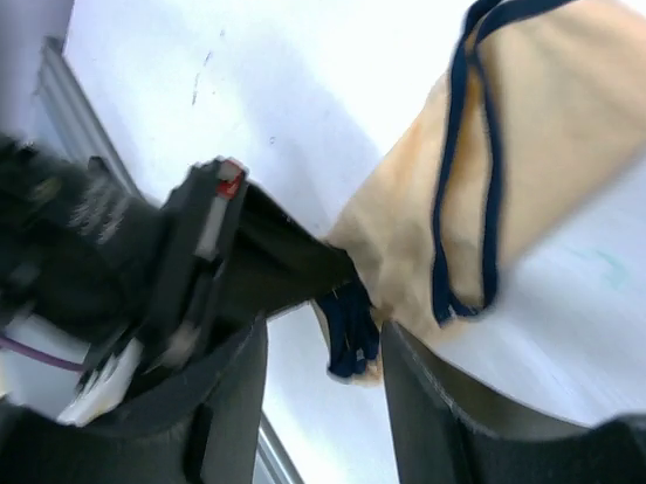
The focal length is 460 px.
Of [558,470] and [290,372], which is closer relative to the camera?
[558,470]

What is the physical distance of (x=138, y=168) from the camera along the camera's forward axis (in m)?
0.42

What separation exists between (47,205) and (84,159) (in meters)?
0.38

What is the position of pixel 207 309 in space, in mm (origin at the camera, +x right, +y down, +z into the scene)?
(-40, 24, 161)

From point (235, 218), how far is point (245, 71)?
0.16 meters

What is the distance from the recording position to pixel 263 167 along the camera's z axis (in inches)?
11.97

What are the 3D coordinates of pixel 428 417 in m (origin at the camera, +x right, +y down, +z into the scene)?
(0.019, 0.032, 0.083)

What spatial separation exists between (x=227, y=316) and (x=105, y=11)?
407 mm

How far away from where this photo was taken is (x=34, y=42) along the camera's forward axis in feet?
1.75

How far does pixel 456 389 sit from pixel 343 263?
6.41 inches

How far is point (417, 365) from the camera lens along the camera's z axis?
0.10 m

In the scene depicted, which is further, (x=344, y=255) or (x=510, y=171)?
(x=344, y=255)

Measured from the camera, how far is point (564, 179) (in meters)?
0.18

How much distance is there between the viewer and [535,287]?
193mm

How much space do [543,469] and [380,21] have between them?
0.23m

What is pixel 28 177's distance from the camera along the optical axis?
5.97 inches

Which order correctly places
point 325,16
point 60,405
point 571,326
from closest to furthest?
point 571,326 → point 325,16 → point 60,405

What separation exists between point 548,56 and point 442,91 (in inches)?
1.86

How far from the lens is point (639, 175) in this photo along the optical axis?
166 mm

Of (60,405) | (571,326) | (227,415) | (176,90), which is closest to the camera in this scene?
(227,415)

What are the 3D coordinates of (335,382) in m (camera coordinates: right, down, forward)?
(0.007, 0.084, 0.274)

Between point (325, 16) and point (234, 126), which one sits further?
point (234, 126)

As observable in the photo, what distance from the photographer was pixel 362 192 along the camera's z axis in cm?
24.9
